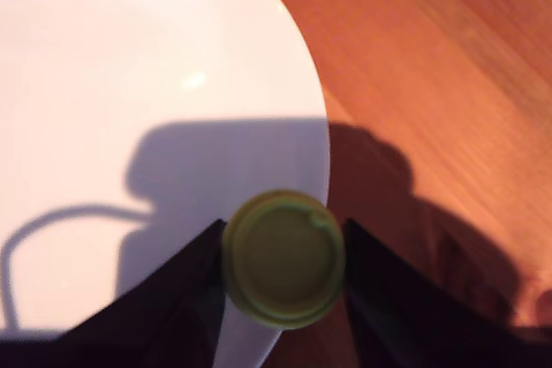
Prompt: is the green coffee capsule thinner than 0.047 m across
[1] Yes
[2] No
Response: [1] Yes

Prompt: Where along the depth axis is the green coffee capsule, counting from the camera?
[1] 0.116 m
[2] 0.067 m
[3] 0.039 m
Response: [1] 0.116 m

